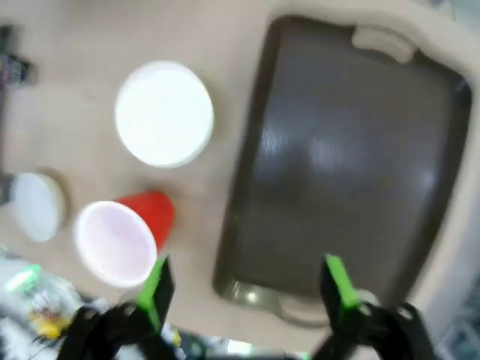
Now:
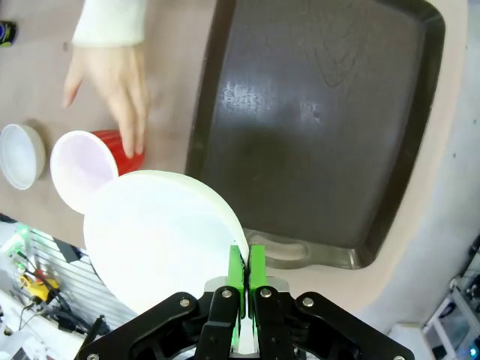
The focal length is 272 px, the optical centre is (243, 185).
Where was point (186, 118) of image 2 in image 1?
[221, 185]
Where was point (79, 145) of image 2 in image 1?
[111, 213]
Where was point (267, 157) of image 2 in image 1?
[303, 225]
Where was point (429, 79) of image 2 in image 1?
[460, 144]
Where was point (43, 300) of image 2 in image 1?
[55, 337]
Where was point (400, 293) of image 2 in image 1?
hidden
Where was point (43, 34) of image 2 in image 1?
[62, 78]
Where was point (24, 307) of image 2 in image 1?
[33, 340]
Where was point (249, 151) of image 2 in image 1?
[285, 220]
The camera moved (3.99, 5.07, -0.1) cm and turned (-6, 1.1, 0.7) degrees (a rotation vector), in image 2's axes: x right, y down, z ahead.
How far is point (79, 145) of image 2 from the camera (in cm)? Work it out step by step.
In image 1: (111, 213)
Lens distortion: too large to triangulate
Estimated depth ≈ 27.2 cm
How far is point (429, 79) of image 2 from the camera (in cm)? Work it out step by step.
In image 1: (460, 144)
Lens distortion: too large to triangulate
Estimated depth ≈ 27.6 cm
